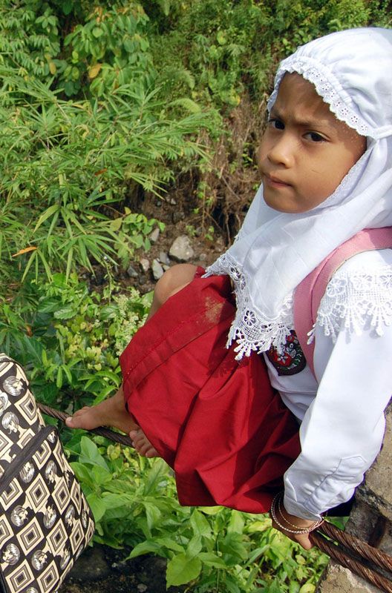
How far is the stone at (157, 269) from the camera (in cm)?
421.1
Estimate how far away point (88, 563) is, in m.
2.166
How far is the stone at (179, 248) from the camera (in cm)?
438.7
